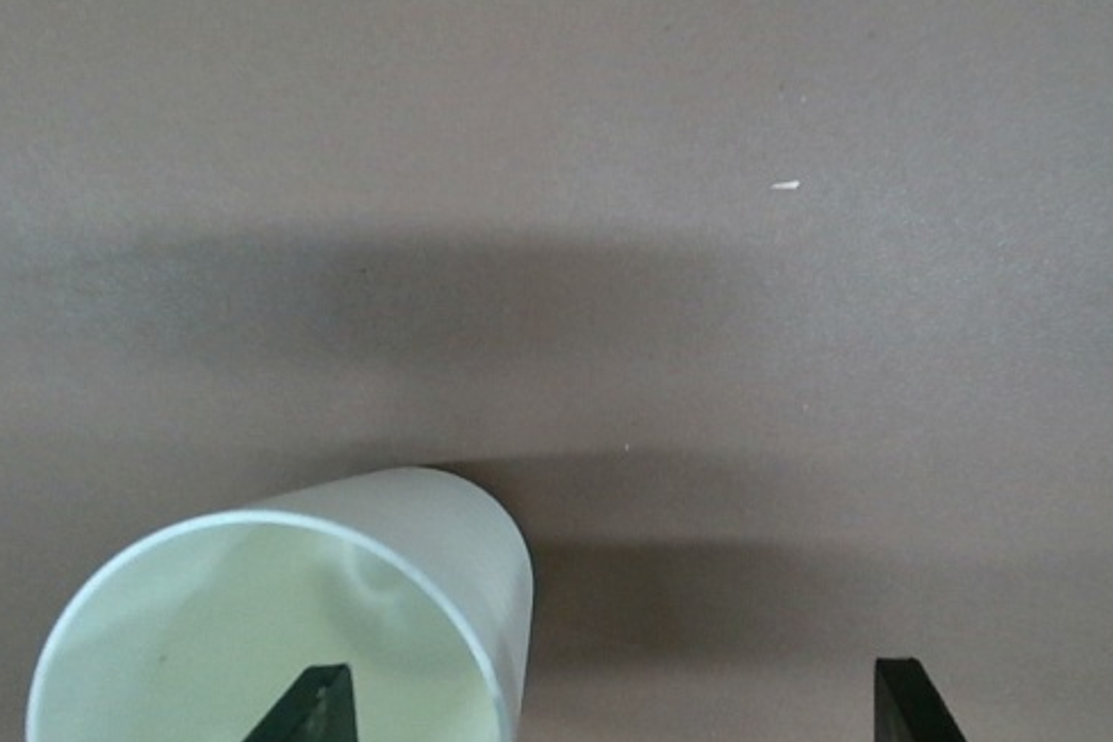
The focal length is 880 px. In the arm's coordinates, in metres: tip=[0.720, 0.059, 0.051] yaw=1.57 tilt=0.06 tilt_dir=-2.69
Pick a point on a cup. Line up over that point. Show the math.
Cup: pixel (194, 665)
Going straight down, the gripper lands at: (632, 584)
Offset right in the picture ≈ -0.083 m
Offset up in the picture ≈ 0.001 m
Picture right, in the arm's axes = (cos(yaw), sin(yaw)) = (cos(1.57), sin(1.57)) = (0.001, 1.000)
Picture up, in the arm's axes = (-sin(yaw), cos(yaw)) = (-1.000, 0.001)
Move = offset right × picture right + offset up × picture up = -0.083 × (0.001, 1.000) + 0.001 × (-1.000, 0.001) = (-0.001, -0.083) m
New position = tip + move = (0.720, 0.059) + (-0.001, -0.083) = (0.719, -0.024) m
Distance to move = √((-0.001)² + (-0.083)²) = 0.083 m
Lined up to begin with (within 0.02 m)? 0.083 ≥ 0.02, so no
